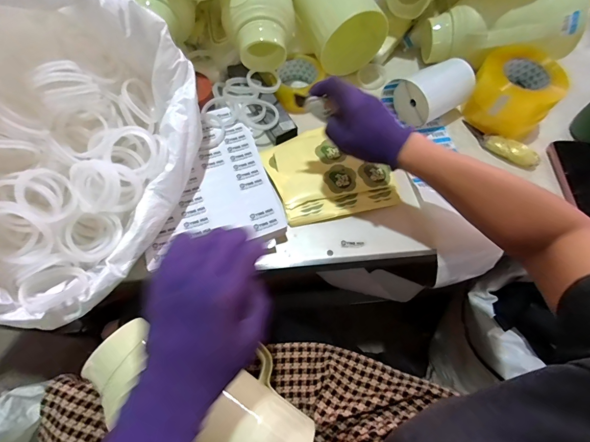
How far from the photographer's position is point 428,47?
2.032 ft

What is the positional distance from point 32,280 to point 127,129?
21.0 cm

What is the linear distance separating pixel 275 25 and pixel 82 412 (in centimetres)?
61.6

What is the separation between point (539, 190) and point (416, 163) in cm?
14.2

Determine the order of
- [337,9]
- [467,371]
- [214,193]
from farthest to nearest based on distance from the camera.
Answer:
[467,371]
[337,9]
[214,193]

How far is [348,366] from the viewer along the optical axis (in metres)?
0.439

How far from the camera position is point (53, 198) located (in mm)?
360

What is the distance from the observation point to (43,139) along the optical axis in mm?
363

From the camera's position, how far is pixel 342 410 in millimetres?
389

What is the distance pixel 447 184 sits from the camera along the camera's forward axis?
40.3cm

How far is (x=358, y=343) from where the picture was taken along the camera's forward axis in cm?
88.6

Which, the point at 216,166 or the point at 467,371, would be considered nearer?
the point at 216,166

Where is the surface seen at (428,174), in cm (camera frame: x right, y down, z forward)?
(17.2, -6.0, 40.5)

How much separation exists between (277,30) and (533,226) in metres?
0.478

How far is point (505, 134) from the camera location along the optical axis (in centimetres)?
58.3

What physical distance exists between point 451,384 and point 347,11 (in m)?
0.865

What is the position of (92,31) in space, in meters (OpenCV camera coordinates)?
(-0.261, -0.245, 0.407)

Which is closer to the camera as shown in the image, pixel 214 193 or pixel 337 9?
pixel 214 193

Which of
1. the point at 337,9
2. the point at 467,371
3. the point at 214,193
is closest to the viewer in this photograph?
the point at 214,193

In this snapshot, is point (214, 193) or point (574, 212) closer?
point (574, 212)

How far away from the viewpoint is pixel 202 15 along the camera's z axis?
2.053 feet

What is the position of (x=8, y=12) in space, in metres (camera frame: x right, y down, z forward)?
(-0.317, -0.231, 0.348)

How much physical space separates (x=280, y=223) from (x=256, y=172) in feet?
0.330
